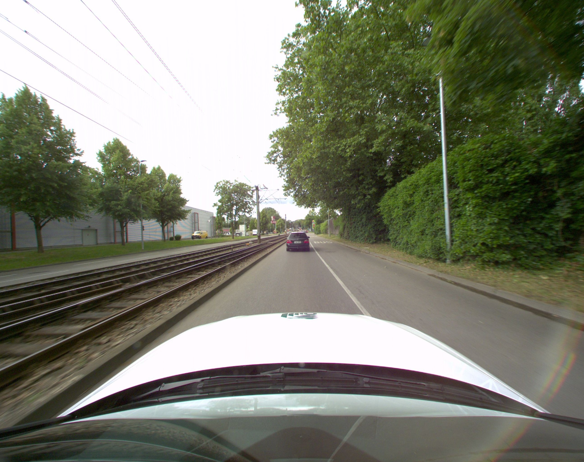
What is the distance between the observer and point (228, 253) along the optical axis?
15.4 meters

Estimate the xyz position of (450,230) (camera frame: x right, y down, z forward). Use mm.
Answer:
(5571, 22, 7912)

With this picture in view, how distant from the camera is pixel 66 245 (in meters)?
27.6

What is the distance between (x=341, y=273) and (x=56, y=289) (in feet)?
30.3

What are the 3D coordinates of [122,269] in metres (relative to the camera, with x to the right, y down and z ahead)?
(-7.96, 1.81, 10.00)

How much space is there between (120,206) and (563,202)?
33373 millimetres

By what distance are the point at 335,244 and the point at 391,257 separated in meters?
13.1

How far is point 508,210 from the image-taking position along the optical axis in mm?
6374

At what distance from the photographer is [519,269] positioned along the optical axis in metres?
6.13

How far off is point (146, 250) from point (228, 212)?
2580 cm

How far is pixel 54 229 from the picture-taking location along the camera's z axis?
26.1 meters

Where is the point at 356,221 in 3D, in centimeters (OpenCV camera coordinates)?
(583, -77, 2125)

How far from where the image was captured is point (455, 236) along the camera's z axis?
7.62 m

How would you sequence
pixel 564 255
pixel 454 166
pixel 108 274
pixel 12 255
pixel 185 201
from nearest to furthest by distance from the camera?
1. pixel 564 255
2. pixel 454 166
3. pixel 108 274
4. pixel 12 255
5. pixel 185 201

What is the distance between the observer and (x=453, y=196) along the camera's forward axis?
781 cm

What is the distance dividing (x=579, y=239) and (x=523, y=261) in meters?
1.31

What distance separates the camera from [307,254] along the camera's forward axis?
1477 centimetres

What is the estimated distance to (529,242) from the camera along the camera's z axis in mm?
6419

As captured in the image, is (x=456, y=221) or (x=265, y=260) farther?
(x=265, y=260)

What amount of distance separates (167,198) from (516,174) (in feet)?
129

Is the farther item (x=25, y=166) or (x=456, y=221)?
(x=25, y=166)

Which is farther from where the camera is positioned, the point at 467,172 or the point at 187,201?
the point at 187,201

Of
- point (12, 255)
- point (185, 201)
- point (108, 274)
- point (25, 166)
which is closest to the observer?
point (108, 274)
